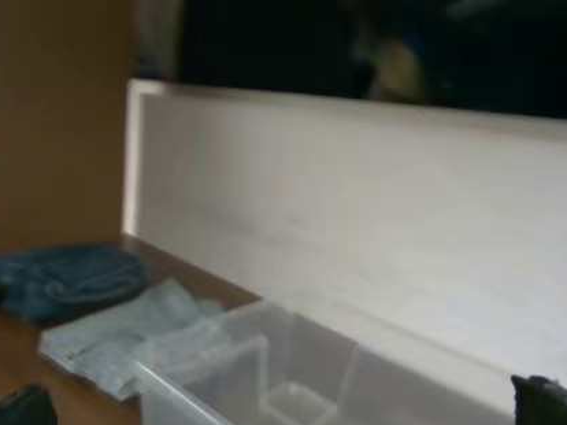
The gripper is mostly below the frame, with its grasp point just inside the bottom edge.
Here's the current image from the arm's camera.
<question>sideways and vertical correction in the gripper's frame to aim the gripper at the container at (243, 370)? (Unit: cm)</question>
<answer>2.9 cm to the left / 26.2 cm down</answer>
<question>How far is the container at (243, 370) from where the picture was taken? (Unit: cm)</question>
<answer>49.5 cm</answer>
